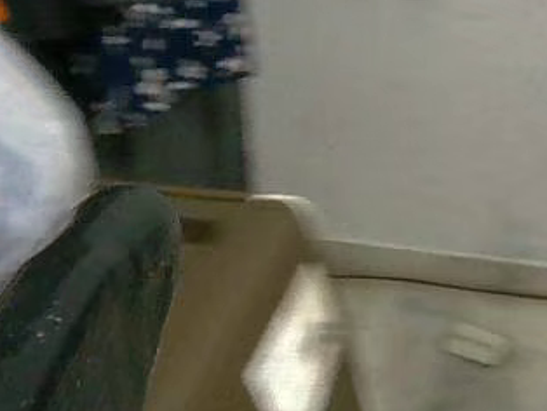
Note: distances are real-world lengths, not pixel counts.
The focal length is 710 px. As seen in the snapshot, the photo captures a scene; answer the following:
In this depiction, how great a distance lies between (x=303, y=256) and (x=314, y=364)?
0.195ft

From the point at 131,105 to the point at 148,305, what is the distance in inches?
35.06

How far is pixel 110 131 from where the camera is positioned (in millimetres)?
946

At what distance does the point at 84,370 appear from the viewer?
2.74 inches

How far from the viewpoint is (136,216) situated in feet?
0.300

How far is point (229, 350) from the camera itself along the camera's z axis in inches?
11.84

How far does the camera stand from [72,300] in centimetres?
7.1

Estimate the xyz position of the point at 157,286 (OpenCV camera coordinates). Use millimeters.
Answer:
(-15, 11, 97)

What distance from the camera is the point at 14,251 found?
1.029ft

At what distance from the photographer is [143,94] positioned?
97.1 centimetres

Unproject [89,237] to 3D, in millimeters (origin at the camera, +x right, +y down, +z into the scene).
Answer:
(-21, 4, 83)

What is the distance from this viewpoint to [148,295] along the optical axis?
3.66 inches

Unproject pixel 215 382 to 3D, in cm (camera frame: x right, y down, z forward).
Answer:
(-2.3, 7.1, 28.6)

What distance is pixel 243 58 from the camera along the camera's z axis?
3.848 feet
